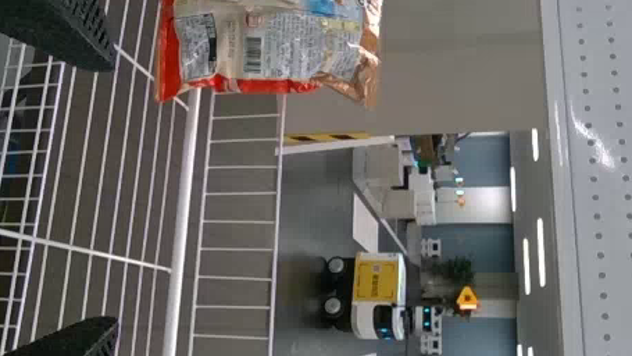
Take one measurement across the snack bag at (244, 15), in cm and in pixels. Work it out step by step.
Physical span ≈ 20.0 cm
Endpoints: (161, 13), (379, 19)
Apparent span = √((379 - 161)² + (19 - 13)²) = 218 px
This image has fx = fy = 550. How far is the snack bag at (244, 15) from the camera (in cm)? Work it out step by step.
Depth = focal length · physical span / apparent span = 550 · 20.0 / 218 = 50.5 cm
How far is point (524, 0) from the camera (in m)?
1.60
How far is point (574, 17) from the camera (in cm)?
49.6
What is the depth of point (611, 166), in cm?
45.7
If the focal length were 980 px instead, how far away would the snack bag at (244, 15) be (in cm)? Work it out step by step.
Depth = focal length · physical span / apparent span = 980 · 20.0 / 218 = 89.9 cm
